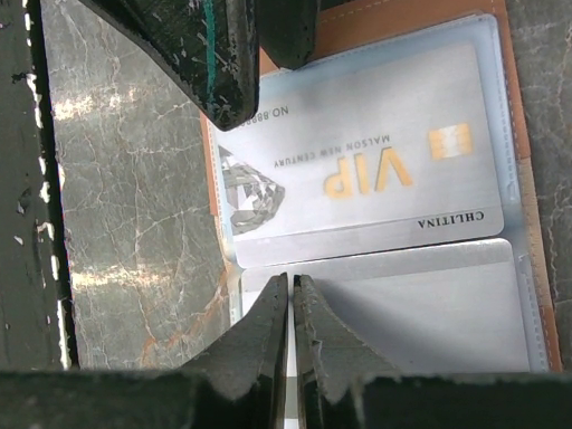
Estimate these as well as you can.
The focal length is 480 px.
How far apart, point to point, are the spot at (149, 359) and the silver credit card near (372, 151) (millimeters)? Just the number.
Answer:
128
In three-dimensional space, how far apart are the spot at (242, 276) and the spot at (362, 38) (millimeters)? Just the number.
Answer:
85
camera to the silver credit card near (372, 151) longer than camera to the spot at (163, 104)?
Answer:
Nope.
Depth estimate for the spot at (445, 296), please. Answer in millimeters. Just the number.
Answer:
135
